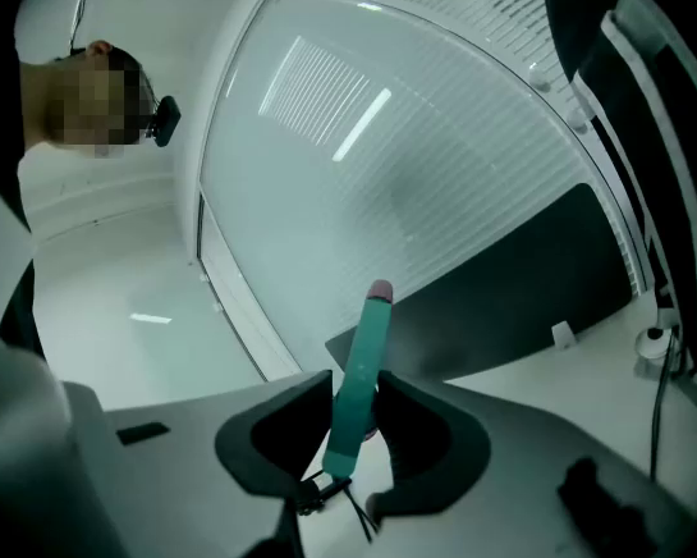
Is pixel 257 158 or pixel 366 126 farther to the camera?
pixel 257 158

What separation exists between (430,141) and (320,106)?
33.1 cm

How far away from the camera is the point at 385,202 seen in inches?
16.70

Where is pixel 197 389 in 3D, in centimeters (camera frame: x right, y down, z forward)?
(-127.0, 93.0, 125.7)

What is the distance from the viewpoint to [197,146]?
975mm

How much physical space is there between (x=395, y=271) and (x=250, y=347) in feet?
5.835

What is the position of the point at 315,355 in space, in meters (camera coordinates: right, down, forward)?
(-0.149, 0.339, 0.822)

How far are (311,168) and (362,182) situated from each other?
7.27 inches

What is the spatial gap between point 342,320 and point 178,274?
197.1cm

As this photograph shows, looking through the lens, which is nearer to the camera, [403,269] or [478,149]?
[478,149]

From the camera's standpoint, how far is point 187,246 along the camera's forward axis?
1750mm

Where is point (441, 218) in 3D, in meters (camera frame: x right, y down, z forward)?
(0.192, -0.125, 0.364)

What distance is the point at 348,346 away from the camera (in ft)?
1.939

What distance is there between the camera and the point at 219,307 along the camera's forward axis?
172.0cm

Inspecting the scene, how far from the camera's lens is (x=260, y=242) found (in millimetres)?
803

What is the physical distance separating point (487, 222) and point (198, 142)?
163.7 cm

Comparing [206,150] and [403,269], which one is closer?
[403,269]

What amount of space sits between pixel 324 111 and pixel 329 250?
0.396 m

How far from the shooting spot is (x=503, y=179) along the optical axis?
271mm

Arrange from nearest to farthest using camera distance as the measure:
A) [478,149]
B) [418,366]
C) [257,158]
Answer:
[478,149]
[418,366]
[257,158]

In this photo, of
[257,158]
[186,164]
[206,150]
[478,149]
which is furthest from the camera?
[186,164]

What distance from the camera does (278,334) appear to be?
98.4cm

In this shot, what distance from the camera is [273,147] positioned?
584 millimetres
